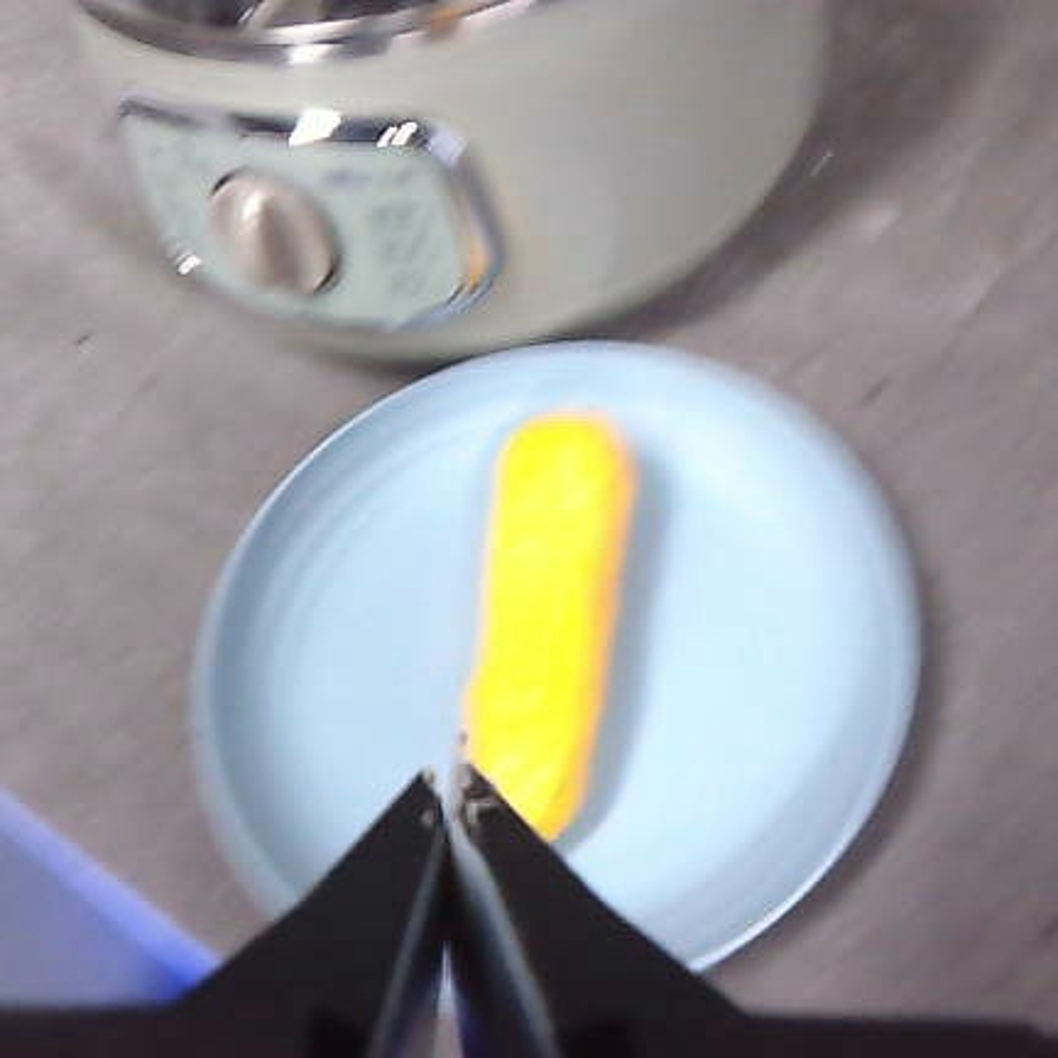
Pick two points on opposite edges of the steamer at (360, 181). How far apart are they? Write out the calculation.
True size ≈ 20.4 cm
Edges: (135, 181), (775, 181)
Size in pixels = 775 - 135 = 640 px
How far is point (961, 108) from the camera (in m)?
0.404
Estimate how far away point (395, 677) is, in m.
0.338
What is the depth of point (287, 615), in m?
0.348
